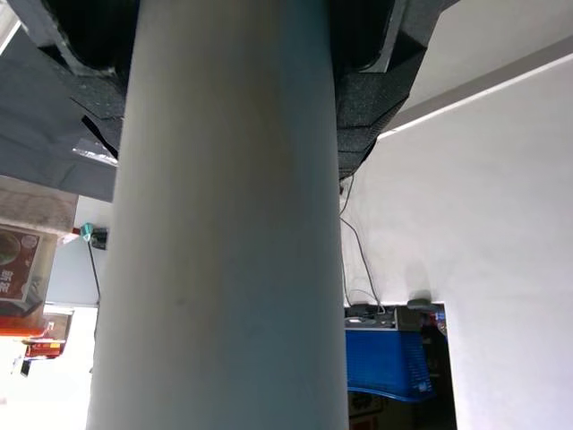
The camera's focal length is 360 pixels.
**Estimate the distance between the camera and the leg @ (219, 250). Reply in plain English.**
It's about 0.052 meters away.

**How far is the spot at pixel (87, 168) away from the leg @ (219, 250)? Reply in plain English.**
Looks like 0.671 meters.

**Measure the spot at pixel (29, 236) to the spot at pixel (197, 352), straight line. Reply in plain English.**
That's roughly 1.190 meters.

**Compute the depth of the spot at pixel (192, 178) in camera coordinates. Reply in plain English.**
Around 0.056 meters.

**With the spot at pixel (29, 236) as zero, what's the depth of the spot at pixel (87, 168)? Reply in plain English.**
-0.382 meters.

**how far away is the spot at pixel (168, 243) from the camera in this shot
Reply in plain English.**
It's 0.054 meters away.

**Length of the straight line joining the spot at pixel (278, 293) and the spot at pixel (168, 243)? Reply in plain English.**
They're about 0.018 meters apart.

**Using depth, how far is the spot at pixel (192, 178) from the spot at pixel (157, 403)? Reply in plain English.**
Roughly 0.032 meters in a straight line.

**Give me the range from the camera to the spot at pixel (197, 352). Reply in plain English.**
About 0.049 meters from the camera.

